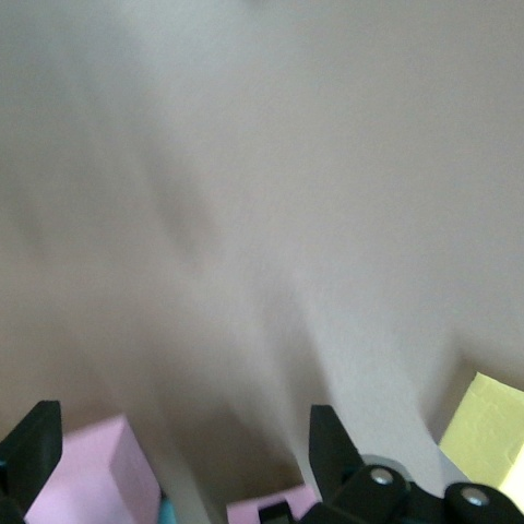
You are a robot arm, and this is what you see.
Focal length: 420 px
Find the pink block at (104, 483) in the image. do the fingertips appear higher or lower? higher
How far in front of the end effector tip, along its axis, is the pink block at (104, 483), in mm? 72 mm
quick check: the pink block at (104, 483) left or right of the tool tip left
